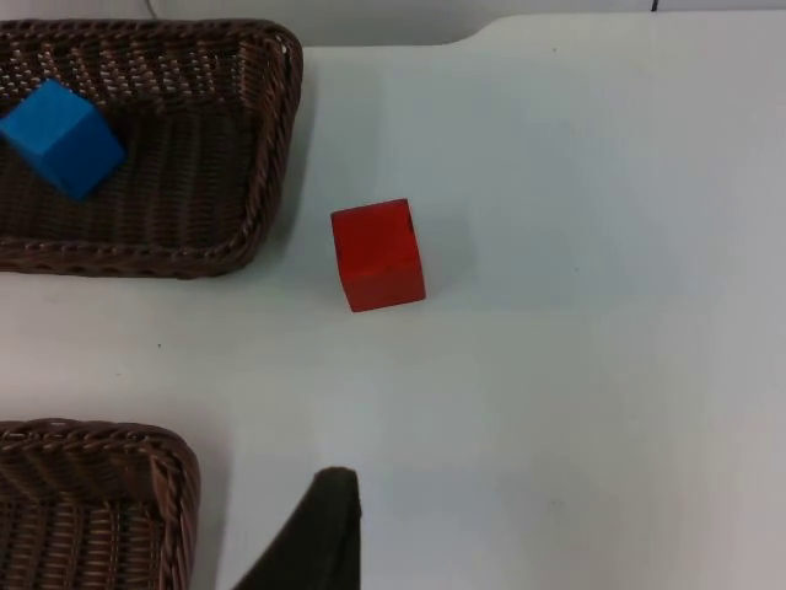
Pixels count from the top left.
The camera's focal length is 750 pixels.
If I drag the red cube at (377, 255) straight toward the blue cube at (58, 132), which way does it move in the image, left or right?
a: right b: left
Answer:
b
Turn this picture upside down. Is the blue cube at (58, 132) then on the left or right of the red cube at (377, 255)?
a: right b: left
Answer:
a
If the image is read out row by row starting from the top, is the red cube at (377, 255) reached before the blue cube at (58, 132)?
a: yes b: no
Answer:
b
